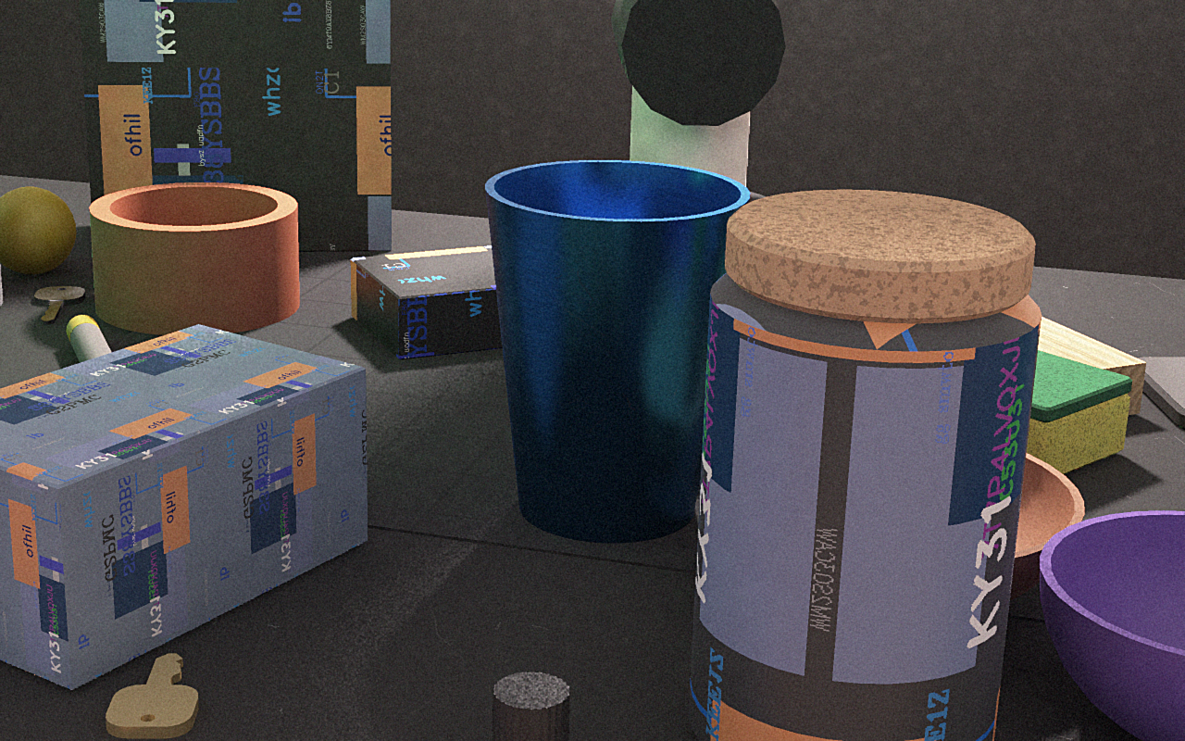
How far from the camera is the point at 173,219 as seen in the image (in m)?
0.887

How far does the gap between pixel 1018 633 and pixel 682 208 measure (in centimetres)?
18.8

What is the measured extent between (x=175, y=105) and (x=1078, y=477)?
49.0cm

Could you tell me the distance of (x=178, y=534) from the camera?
0.540 m

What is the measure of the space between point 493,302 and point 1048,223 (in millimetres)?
545

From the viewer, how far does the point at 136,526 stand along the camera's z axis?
52.4cm

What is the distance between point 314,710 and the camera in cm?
51.3

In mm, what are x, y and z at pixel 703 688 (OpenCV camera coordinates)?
(29, 84, 486)

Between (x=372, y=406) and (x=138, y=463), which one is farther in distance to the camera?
(x=372, y=406)

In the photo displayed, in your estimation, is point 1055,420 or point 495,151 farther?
point 495,151

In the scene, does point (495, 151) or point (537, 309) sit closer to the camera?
point (537, 309)

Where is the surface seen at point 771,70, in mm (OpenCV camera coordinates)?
(85, -142, 875)

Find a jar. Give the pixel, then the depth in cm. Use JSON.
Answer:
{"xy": [861, 469], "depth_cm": 43.7}

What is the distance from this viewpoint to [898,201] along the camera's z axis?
0.482 meters

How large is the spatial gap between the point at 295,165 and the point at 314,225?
0.108ft

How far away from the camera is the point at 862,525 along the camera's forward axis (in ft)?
1.448

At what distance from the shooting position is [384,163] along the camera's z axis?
0.955 meters

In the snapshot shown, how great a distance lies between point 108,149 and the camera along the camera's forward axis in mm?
933
